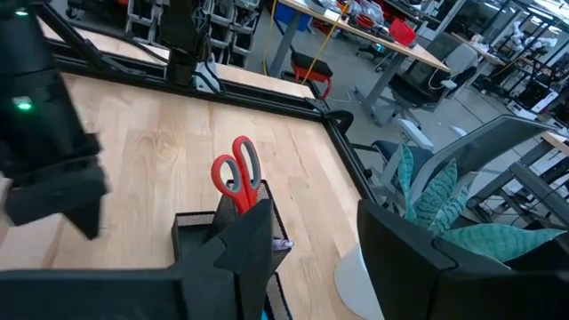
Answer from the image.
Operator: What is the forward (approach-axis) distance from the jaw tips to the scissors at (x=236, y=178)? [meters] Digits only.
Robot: 0.201
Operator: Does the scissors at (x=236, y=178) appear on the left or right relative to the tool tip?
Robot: left
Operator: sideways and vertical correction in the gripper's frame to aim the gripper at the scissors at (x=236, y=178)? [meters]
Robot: left by 0.067, then down by 0.076
